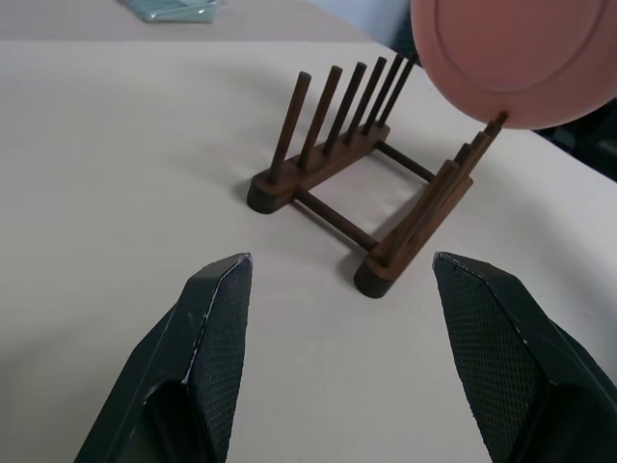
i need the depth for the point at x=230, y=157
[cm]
29.2 cm
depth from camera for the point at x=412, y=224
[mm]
231 mm
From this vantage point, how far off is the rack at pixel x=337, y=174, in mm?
328 mm
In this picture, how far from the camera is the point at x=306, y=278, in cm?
22.8 cm
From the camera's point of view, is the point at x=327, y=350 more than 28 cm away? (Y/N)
N
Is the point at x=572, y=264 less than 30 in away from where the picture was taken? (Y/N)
Y
